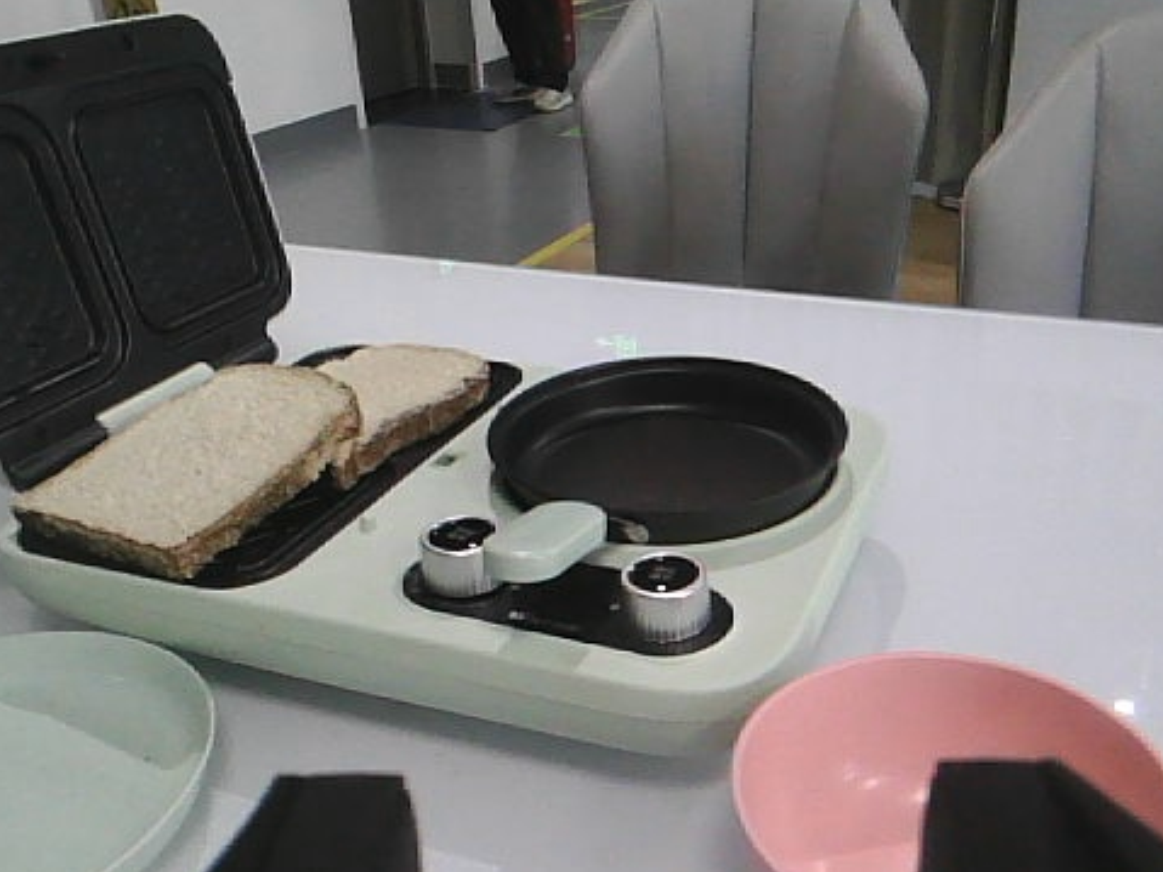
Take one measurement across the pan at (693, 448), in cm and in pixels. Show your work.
Real span: about 15.7 cm
Edge pixels: (489, 450), (841, 450)
Span in pixels = 841 - 489 = 352 px
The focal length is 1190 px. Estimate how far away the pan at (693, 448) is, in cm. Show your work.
Distance = focal length * real span / span in pixels = 1190 * 15.7 / 352 = 53.1 cm
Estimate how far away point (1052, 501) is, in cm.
63.2
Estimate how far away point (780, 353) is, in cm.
83.2
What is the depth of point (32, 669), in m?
0.51
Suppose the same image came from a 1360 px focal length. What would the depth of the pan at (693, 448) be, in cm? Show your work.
Distance = focal length * real span / span in pixels = 1360 * 15.7 / 352 = 60.7 cm
